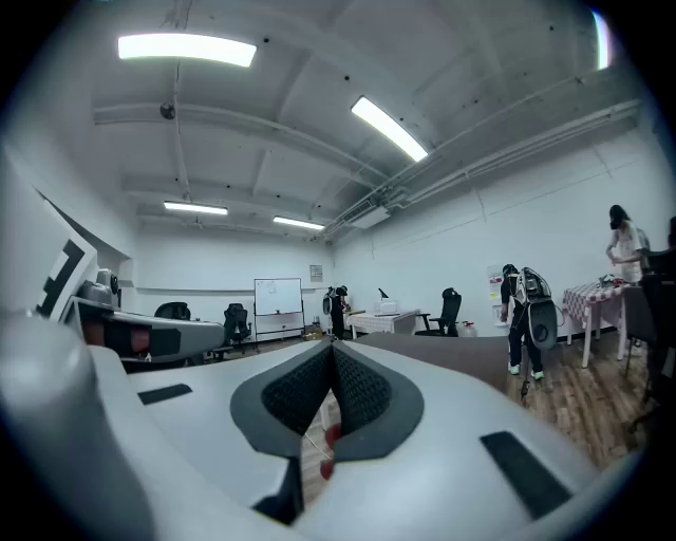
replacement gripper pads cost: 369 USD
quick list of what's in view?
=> I can see a gripper, a few people, office chairs, tables, a whiteboard and some ceiling lights.
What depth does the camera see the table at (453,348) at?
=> 80 cm
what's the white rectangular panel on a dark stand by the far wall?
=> It's a whiteboard on a stand.
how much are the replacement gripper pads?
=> 369 USD
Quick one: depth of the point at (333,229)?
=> 444 cm
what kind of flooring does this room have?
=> wood-look planks
